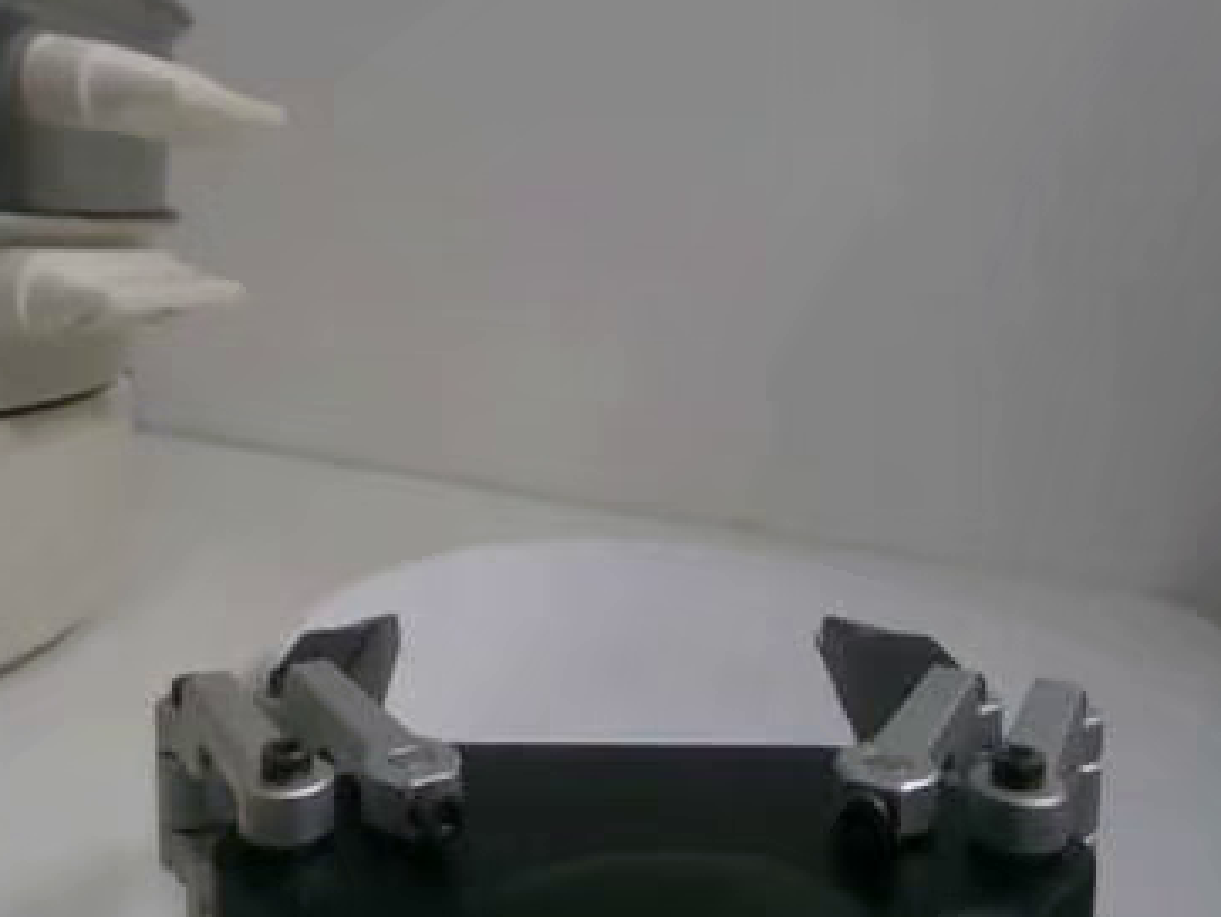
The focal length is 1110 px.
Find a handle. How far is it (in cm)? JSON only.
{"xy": [96, 89], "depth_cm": 30.0}
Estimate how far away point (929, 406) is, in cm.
63.6
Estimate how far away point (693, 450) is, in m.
0.654
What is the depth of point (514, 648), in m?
0.405
